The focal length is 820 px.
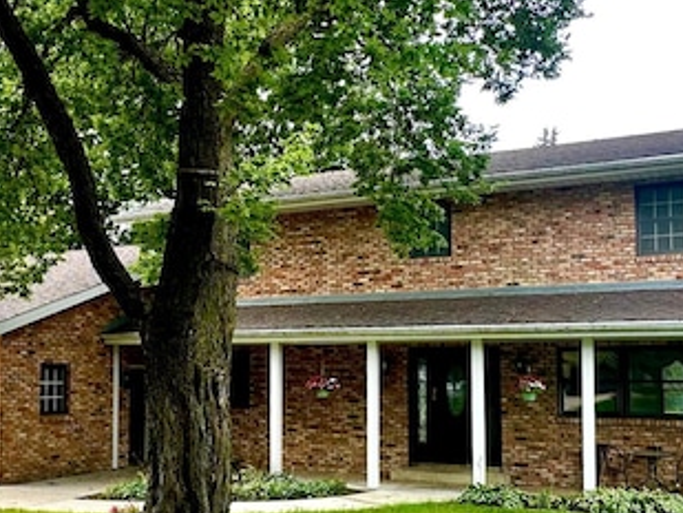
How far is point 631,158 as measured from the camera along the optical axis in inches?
529

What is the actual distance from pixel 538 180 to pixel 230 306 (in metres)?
6.89

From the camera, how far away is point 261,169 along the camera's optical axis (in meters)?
8.82

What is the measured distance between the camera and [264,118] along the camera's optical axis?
8.67 m

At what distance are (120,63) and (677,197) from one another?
28.3 ft

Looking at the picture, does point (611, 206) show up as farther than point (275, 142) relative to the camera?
Yes

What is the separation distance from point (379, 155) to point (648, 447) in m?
6.62

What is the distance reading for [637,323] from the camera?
38.1ft

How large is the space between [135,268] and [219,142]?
3.36 metres

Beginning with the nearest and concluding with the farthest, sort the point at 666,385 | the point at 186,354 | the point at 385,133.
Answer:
the point at 186,354, the point at 385,133, the point at 666,385

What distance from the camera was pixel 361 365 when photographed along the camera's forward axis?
1478cm

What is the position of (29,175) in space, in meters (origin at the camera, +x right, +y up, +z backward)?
(-3.71, 0.96, -9.50)

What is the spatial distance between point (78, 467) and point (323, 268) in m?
5.85

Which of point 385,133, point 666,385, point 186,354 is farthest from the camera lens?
point 666,385

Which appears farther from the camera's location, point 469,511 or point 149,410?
point 469,511

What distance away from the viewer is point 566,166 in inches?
535

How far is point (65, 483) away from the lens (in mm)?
13359

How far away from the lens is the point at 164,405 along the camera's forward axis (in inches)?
320

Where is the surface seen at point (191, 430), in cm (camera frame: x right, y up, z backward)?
(-152, -175, -809)

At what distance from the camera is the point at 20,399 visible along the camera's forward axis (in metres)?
13.5

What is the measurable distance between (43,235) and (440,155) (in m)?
4.94

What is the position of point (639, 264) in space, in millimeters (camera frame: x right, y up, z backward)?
(4552, -162, -13529)
